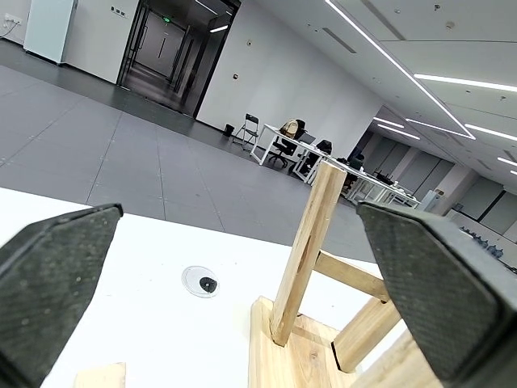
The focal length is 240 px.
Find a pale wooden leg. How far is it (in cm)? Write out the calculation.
Pixel: (325, 190)
Edge pixels: (274, 341), (334, 166)
Size in pixels = √((334 - 274)² + (341 - 166)²) = 185 px
True size ≈ 22.8 cm
Distance = focal length × true size / size in pixels = 240 × 22.8 / 185 = 29.6 cm
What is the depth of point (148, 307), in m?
0.286
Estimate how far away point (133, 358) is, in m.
0.231
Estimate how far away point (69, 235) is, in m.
0.066
